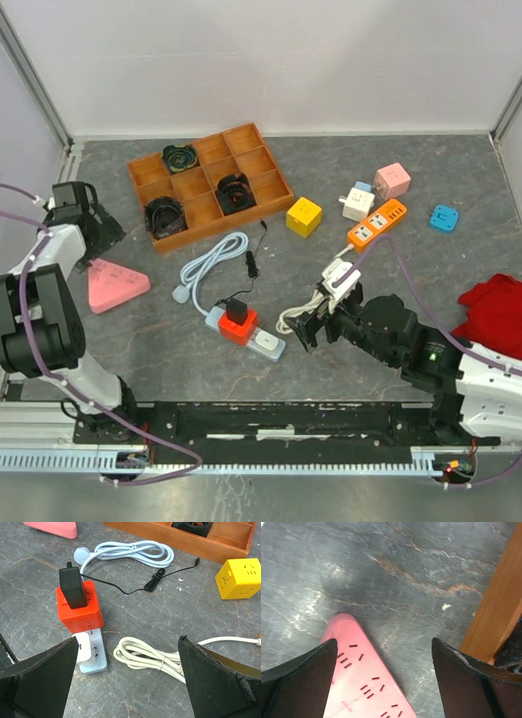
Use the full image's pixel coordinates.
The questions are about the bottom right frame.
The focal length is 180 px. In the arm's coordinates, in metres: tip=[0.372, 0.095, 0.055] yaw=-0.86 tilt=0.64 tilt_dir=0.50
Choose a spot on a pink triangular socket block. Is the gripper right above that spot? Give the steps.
Pink triangular socket block: at (367, 689)
Where the gripper would land: (377, 627)
Gap right in the image ~ -0.015 m
Gap up in the image ~ -0.052 m
Image right, in the arm's axes = (cos(yaw), sin(yaw)) = (cos(-0.86), sin(-0.86)) = (0.652, -0.758)
Image up, in the arm's axes = (-sin(yaw), cos(yaw)) = (0.758, 0.652)
Move = gap right * image right + gap up * image up = -0.015 * (0.652, -0.758) + (-0.052) * (0.758, 0.652) = (-0.049, -0.023) m
Goal = tip + move = (0.372, 0.095) + (-0.049, -0.023) = (0.323, 0.072) m
Length of the move = sqrt((-0.049)**2 + (-0.023)**2) = 0.054 m
Lined up (within 0.02 m)? 0.054 >= 0.02, so no
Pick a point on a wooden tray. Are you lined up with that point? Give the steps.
Wooden tray: at (500, 603)
Where the gripper would land: (377, 627)
Gap right in the image ~ 0.121 m
Gap up in the image ~ 0.028 m
Image right, in the arm's axes = (cos(yaw), sin(yaw)) = (cos(-0.86), sin(-0.86)) = (0.652, -0.758)
Image up, in the arm's axes = (-sin(yaw), cos(yaw)) = (0.758, 0.652)
Move = gap right * image right + gap up * image up = 0.121 * (0.652, -0.758) + 0.028 * (0.758, 0.652) = (0.100, -0.073) m
Goal = tip + move = (0.372, 0.095) + (0.100, -0.073) = (0.472, 0.022) m
Length of the move = sqrt(0.100**2 + (-0.073)**2) = 0.124 m
Lined up (within 0.02 m)? 0.124 >= 0.02, so no
